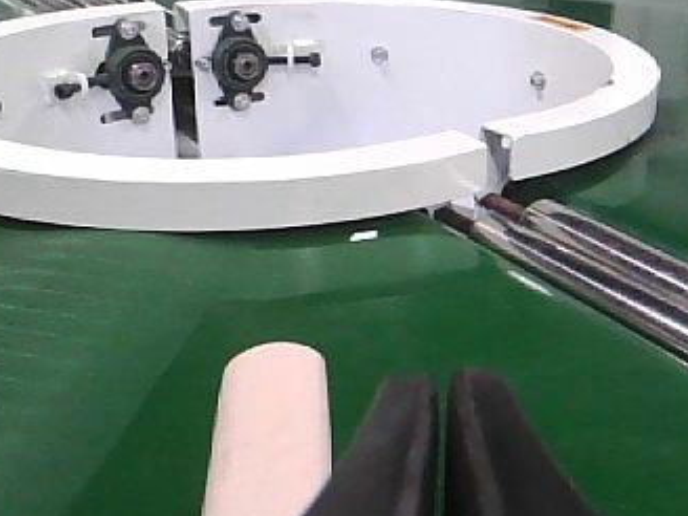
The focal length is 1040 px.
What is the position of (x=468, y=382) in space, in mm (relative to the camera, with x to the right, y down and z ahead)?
(13, 13, 111)

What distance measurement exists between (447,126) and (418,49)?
0.303ft

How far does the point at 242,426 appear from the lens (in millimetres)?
351

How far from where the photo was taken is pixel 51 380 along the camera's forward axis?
1.608ft

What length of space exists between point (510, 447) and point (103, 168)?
0.566 m

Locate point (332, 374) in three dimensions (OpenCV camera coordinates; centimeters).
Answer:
(-0.5, 5.4, 48.9)

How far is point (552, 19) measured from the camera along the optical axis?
1.044m

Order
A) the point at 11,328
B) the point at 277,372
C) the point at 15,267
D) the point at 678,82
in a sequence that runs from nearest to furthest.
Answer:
the point at 277,372 → the point at 11,328 → the point at 15,267 → the point at 678,82

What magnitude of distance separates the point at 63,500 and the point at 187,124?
0.768 meters

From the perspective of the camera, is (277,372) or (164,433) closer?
(277,372)

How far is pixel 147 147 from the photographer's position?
1.110 metres

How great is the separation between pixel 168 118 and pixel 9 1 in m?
0.351

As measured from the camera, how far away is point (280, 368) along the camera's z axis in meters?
0.380

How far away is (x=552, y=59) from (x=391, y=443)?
962mm

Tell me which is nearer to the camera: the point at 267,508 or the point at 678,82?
the point at 267,508

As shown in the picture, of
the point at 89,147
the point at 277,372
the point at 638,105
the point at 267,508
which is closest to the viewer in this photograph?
the point at 267,508

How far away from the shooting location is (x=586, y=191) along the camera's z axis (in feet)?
2.342

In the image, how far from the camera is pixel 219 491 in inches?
12.80

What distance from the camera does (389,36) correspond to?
1138 millimetres

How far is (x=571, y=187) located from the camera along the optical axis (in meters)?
0.723

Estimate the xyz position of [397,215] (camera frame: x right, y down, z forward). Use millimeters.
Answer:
(34, -28, 662)

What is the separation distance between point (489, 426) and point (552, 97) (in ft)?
3.133

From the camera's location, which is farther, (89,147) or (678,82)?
(89,147)
